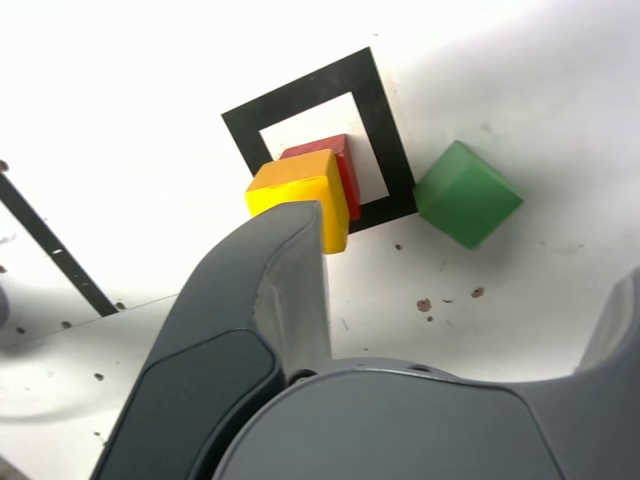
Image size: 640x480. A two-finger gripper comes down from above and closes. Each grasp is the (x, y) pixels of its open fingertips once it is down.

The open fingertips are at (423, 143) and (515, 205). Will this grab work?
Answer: Yes

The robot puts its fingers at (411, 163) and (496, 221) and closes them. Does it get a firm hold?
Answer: Yes

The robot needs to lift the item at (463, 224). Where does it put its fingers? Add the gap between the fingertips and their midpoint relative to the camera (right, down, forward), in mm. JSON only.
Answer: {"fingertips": [[394, 164], [536, 188]], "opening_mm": 87, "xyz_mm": [90, -38, 234]}

